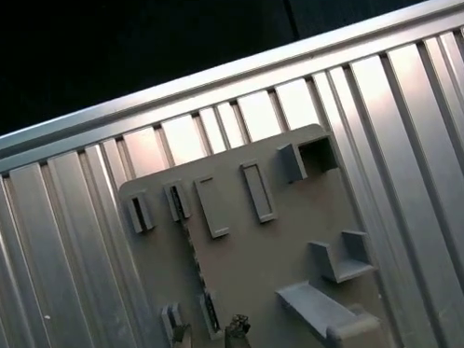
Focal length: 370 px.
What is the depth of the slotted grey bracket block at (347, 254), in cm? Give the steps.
Actual size ~ 4.5 cm
Endpoints: (318, 264), (367, 248)
Apparent size = sqrt((367 - 318)**2 + (264 - 248)**2) = 52 px
Depth = focal length * actual size / apparent size = 370 * 4.5 / 52 = 32.0 cm
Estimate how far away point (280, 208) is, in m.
0.354
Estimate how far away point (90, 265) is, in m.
0.359
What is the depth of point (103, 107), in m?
0.367
